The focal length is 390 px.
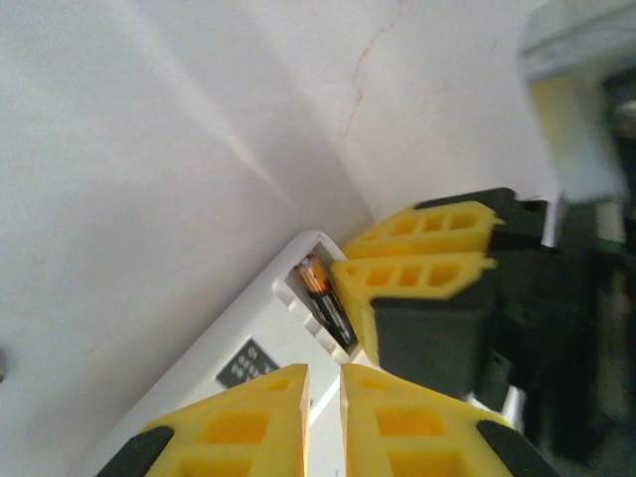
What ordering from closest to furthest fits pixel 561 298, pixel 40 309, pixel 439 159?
pixel 561 298 < pixel 40 309 < pixel 439 159

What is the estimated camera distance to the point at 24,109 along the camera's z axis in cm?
11.9

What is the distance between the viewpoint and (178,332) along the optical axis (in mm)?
144

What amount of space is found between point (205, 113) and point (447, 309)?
0.107m

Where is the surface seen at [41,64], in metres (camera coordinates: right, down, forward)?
(-0.086, -0.054, 0.120)

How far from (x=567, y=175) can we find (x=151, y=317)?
13.3cm

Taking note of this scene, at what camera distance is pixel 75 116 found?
125 mm

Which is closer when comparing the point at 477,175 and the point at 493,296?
the point at 493,296

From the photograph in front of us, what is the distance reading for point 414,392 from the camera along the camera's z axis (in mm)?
75

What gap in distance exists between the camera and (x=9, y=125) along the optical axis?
0.385 feet

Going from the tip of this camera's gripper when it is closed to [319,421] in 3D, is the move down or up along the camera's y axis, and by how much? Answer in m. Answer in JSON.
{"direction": "down", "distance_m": 0.047}

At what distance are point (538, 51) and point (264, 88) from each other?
0.338ft

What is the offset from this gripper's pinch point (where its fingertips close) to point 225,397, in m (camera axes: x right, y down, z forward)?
(-0.019, -0.005, -0.019)

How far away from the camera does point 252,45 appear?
0.150 meters

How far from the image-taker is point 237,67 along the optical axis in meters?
0.148

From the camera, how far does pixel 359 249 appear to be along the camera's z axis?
0.159 meters

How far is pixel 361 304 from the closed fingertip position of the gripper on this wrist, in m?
0.041

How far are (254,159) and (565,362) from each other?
0.122m

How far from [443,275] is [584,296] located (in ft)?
0.127

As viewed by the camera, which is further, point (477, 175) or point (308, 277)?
point (477, 175)

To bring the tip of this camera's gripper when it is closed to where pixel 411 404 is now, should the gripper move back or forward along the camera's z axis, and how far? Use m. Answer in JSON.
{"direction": "back", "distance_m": 0.023}

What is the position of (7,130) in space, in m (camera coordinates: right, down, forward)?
(-0.094, -0.033, 0.117)

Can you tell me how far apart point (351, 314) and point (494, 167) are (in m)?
0.129

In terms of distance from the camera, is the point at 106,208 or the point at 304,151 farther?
the point at 304,151

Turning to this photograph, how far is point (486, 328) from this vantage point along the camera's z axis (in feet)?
0.355

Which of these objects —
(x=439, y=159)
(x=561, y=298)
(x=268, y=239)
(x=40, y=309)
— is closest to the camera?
(x=561, y=298)

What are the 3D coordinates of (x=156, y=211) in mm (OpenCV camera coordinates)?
(-57, -9, 138)
